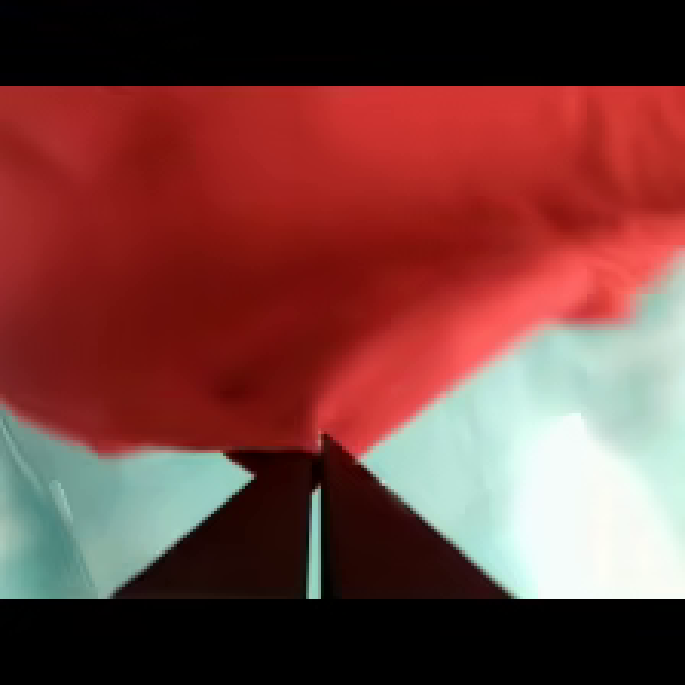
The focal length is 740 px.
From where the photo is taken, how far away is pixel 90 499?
324 mm

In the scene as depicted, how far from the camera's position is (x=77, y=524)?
1.064 feet

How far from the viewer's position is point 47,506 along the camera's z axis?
316 millimetres

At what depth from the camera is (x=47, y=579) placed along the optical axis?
325 millimetres

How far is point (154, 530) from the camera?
0.338 meters

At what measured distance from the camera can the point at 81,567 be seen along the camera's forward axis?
32.9 cm

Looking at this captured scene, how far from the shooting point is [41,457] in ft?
1.010
